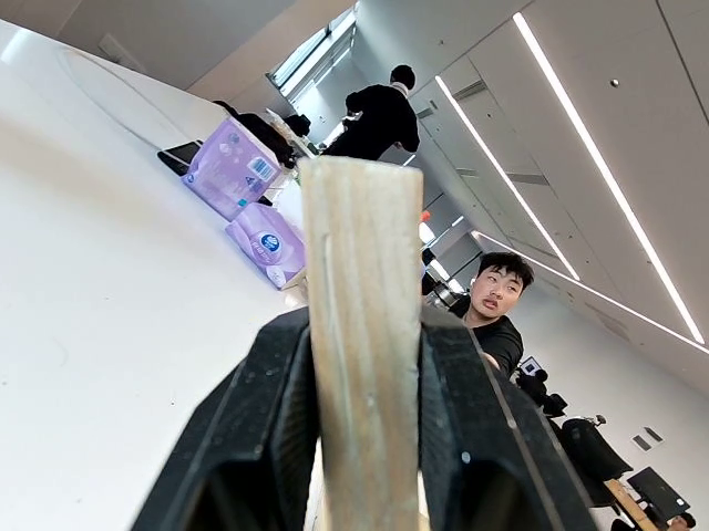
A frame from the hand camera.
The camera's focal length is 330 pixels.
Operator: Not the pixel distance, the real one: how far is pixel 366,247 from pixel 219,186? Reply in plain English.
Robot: The direct distance between pixel 366,247 and pixel 219,186 works out to 49.0 centimeters.
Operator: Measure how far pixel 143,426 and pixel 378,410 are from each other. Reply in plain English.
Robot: The vector from pixel 143,426 to pixel 378,410 has a length of 18.2 centimeters.
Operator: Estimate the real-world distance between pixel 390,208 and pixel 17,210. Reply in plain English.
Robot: The distance of pixel 390,208 from pixel 17,210 is about 28.3 centimeters.
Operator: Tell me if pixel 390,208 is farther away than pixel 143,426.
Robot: Nope
